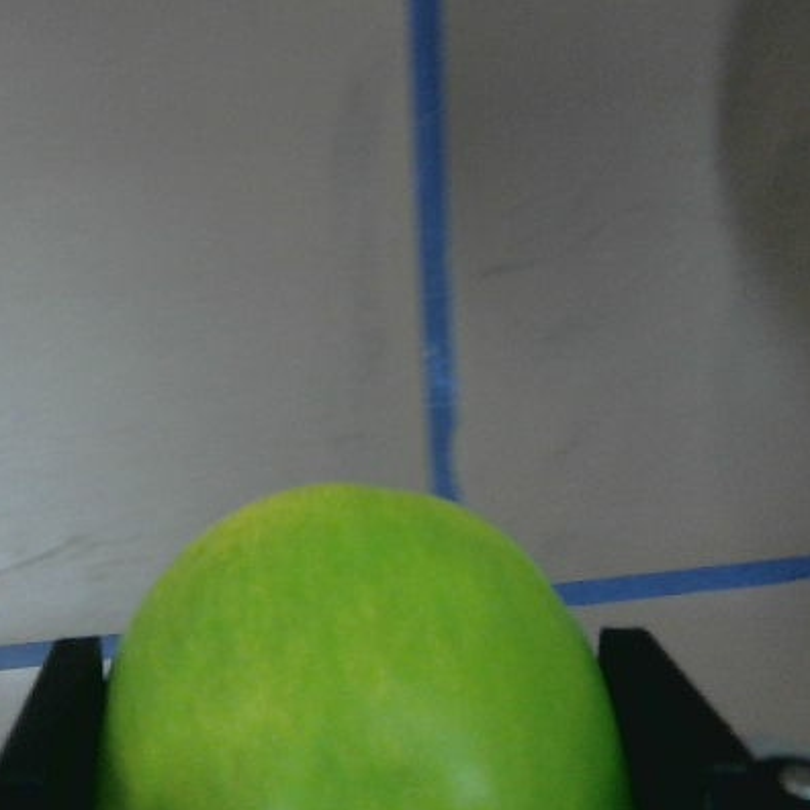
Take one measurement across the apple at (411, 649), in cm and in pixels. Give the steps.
True size: about 6.7 cm
Edges: (119, 649), (590, 649)
Size in the image = 590 - 119 = 471 px
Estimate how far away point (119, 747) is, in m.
0.127
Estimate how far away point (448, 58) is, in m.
0.283
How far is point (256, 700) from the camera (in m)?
0.118
